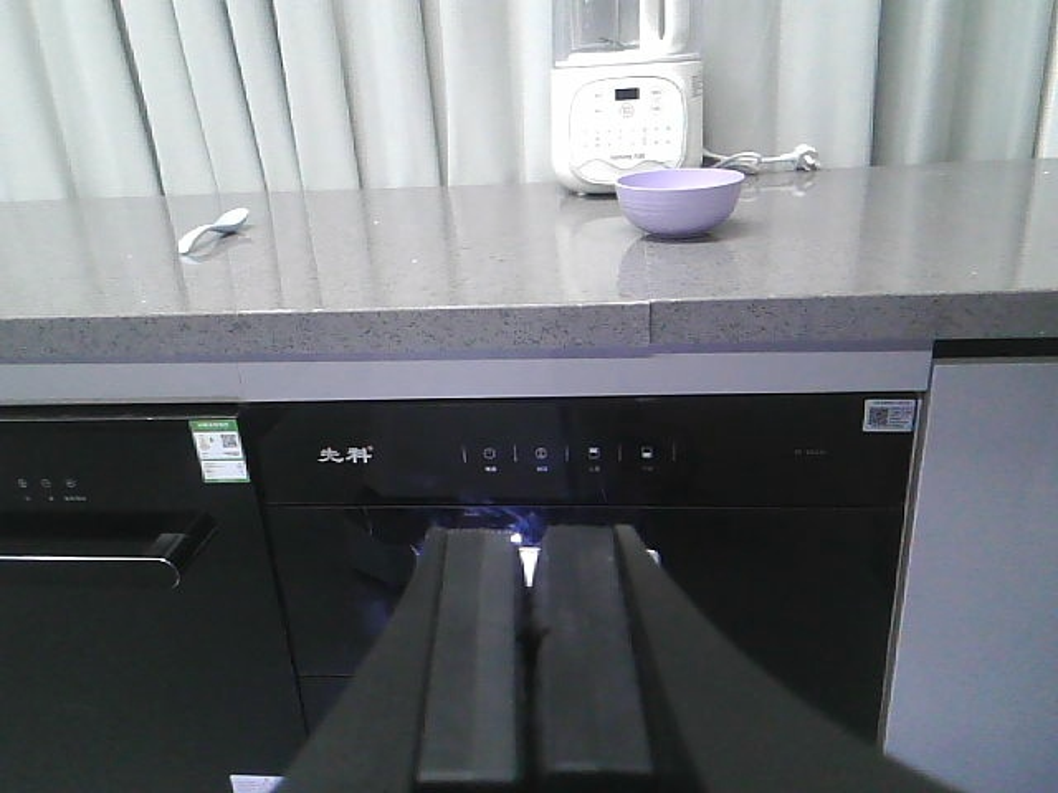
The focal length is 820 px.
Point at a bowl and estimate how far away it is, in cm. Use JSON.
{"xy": [678, 202], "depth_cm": 81.1}
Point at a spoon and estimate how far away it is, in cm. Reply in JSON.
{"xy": [233, 218], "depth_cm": 102.3}
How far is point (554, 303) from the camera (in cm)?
67.7
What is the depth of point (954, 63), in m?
1.181
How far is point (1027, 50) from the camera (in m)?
1.149
